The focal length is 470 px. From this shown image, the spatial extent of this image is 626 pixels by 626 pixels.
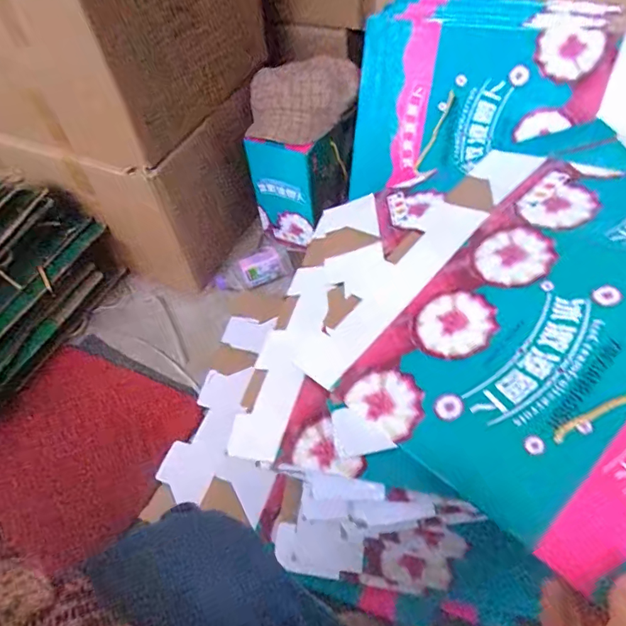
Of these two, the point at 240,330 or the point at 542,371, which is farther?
the point at 240,330

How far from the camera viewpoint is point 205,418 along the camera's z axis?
826 millimetres

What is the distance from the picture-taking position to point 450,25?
759 millimetres

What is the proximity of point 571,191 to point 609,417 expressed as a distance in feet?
1.058

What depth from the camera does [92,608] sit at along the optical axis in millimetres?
223

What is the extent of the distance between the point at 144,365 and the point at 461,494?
67.9cm

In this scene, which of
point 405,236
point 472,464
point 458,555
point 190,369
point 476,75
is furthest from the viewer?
point 190,369

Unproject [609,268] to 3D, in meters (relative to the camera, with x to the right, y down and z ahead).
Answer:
(0.330, -0.049, 0.522)

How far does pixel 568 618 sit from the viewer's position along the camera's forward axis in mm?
353

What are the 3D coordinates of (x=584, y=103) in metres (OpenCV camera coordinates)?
(0.429, -0.332, 0.743)

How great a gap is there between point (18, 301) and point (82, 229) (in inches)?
7.11

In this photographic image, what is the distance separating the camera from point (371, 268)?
68.9 centimetres

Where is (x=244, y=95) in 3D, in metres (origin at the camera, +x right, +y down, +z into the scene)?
(-0.140, -0.447, 0.964)

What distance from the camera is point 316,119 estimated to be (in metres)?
0.912

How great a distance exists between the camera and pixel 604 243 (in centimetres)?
54.4

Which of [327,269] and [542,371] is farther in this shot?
[327,269]

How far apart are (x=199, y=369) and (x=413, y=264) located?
1.540 ft

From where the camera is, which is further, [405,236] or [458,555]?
[405,236]

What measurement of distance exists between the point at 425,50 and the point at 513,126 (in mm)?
196

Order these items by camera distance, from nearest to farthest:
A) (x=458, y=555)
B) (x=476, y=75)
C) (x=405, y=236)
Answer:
(x=458, y=555), (x=405, y=236), (x=476, y=75)

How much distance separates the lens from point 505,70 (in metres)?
0.765

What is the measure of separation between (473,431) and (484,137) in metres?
0.562

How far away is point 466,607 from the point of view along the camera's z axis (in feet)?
1.953
